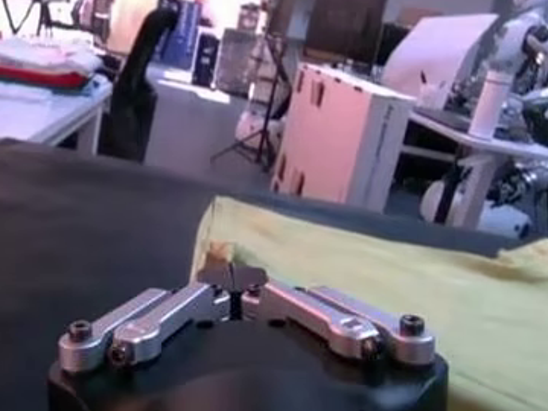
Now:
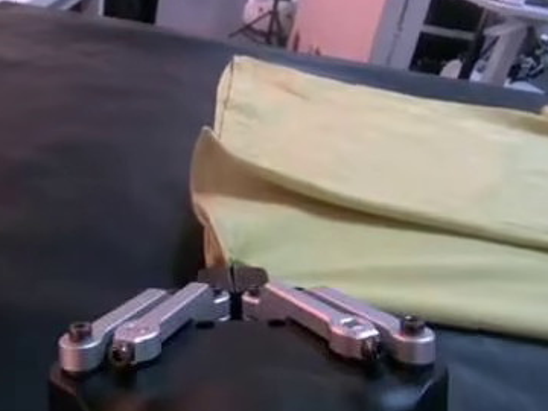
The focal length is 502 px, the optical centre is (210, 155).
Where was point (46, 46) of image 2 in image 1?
[41, 187]
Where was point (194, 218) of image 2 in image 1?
hidden
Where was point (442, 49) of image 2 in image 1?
[425, 170]
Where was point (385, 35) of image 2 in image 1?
[364, 165]
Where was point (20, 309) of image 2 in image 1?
out of view
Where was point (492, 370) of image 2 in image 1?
out of view
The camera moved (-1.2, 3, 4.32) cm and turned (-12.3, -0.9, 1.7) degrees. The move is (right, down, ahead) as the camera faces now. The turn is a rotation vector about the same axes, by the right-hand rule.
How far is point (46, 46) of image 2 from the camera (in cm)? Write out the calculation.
In image 1: (41, 187)
Lens distortion: small
Without the rotation = (41, 187) rotated by (12.3, 0.9, -1.7) degrees = (48, 84)
Parallax in y = 84 − 46 = 38 px
Pixels from centre = 84 − 155 = -71 px
Depth = (focal length × move down − pixels from centre × move ahead) ÷ parallax = (502 × 3 − (-71) × 4.32) ÷ 38 = (1506 − (-306.72)) ÷ 38 = 1812.72 ÷ 38 = 47.7 cm
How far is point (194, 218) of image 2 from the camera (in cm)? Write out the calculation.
In image 1: hidden, so can't triangulate
Estimated depth ≈ 27.7 cm
